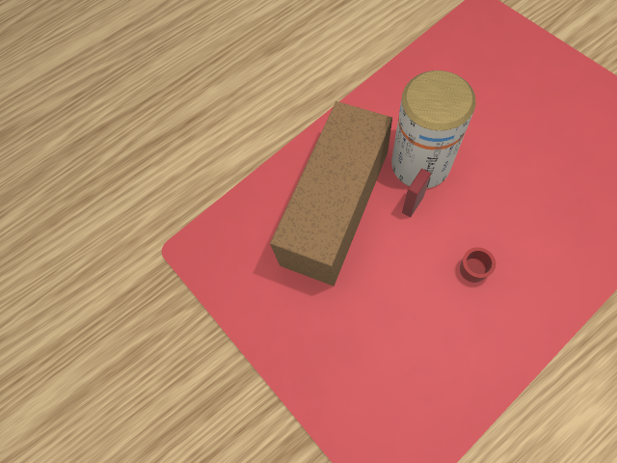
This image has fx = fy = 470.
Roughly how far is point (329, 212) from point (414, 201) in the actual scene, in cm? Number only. 9.3
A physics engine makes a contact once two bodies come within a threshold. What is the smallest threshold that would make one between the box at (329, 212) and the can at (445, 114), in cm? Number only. 0.7
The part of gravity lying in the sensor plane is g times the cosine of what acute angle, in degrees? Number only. 68
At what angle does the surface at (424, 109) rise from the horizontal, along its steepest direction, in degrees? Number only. 0
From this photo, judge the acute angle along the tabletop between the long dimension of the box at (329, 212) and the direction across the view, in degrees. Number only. 68
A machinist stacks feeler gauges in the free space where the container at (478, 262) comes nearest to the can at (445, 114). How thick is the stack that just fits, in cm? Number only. 8.4
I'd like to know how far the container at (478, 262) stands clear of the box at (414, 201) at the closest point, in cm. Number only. 6.9
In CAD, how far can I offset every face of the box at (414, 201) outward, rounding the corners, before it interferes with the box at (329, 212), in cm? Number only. 3.9
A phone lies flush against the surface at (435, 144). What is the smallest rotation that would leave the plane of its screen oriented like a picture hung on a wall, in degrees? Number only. 0
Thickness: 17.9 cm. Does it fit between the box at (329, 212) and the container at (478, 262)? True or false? false
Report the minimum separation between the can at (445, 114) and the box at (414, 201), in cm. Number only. 0.5
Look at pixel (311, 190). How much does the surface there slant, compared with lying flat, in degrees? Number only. 0
